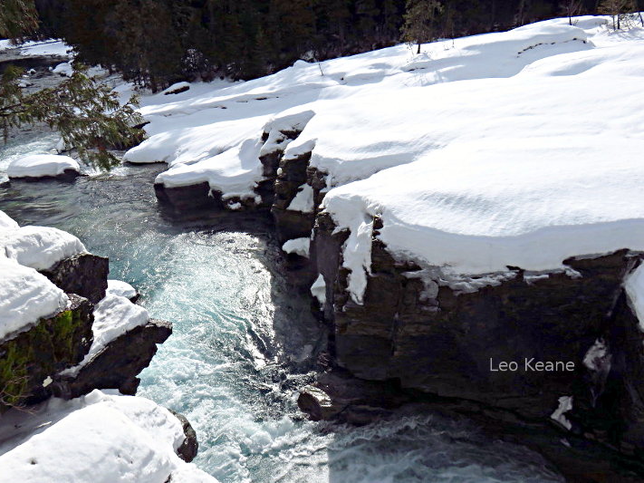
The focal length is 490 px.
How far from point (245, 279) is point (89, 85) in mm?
6759

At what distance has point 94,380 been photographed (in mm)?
8640

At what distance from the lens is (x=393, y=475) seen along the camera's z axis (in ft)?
28.6

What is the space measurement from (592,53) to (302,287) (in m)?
15.8

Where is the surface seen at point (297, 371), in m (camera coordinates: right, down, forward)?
(-0.57, 3.02, 11.25)

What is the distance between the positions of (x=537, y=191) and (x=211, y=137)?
719 inches

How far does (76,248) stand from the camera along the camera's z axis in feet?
30.8

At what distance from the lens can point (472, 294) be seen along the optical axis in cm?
894

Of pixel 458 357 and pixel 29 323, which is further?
pixel 458 357

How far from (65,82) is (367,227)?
24.9 feet

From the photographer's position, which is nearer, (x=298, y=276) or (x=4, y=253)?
(x=4, y=253)

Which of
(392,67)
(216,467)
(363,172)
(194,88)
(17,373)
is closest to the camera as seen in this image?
(17,373)

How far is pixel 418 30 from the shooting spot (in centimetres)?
3258

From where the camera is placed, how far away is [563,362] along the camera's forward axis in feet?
30.4

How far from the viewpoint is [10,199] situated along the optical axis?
2078 cm

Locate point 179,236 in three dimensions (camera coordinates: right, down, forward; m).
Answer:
(-5.21, -0.17, 17.70)

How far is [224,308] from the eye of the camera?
530 inches

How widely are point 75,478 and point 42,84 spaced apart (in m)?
50.9

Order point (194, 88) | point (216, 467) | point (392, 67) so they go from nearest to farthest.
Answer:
point (216, 467) < point (392, 67) < point (194, 88)

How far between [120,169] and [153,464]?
2106 cm

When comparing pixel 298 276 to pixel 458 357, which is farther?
pixel 298 276

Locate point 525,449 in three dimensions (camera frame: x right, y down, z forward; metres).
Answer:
(3.77, 3.86, 9.10)

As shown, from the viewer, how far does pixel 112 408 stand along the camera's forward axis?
7.05 m
